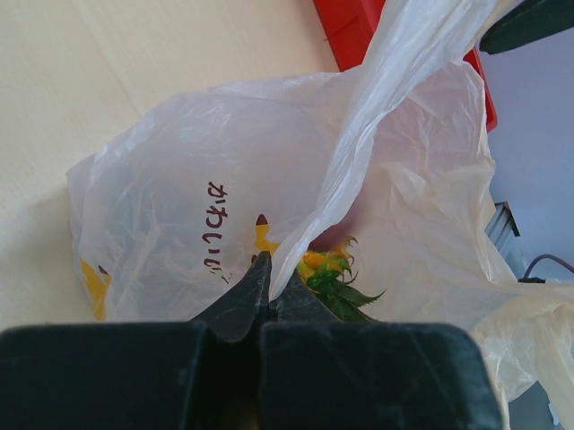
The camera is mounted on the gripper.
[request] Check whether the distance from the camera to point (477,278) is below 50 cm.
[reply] Yes.
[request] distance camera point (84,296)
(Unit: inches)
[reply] 10.2 in or so.
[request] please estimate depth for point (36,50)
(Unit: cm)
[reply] 25.5 cm or so.
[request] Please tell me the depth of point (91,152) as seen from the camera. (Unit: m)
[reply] Its depth is about 0.272 m.
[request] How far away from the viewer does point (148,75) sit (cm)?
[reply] Point (148,75) sits about 30.6 cm away.
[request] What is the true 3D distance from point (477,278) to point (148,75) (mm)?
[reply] About 307 mm apart.
